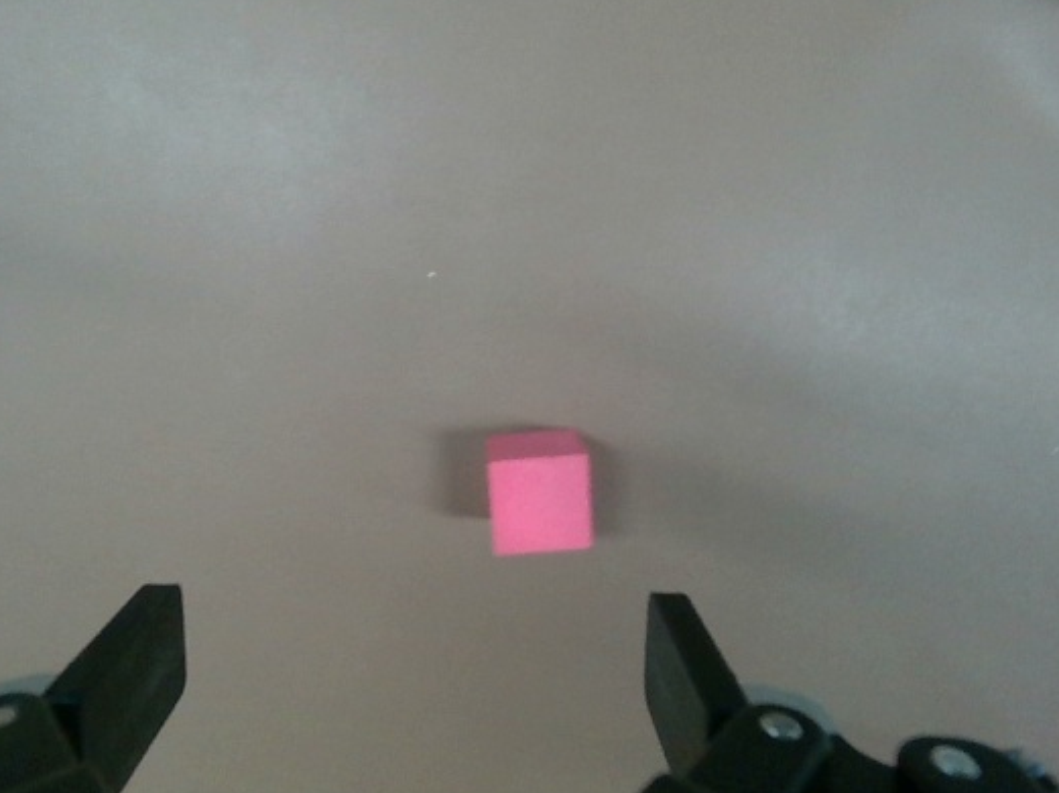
Hey, how wide's the red cube in mm? Answer in a sentence.
For the red cube, the width is 62 mm.
